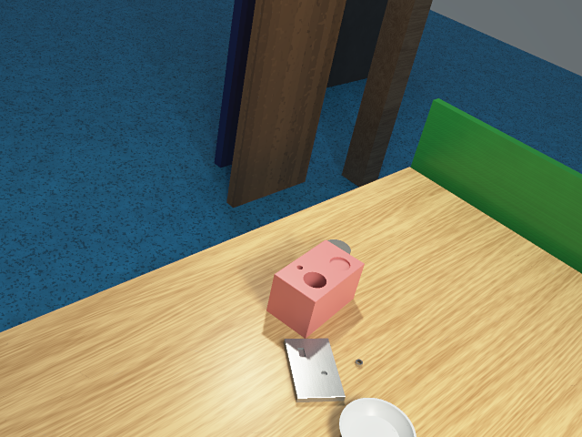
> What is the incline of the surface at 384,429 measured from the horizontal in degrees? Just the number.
0
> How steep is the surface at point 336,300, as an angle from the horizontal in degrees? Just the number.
90
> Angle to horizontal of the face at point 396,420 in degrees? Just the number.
45
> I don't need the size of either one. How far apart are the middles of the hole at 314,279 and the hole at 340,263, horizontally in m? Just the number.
0.06
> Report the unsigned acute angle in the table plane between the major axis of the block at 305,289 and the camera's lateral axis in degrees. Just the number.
51
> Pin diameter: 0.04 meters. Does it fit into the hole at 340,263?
no
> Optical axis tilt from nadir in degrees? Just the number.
55
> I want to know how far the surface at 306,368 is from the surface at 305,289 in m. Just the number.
0.10
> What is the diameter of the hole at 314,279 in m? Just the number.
0.03
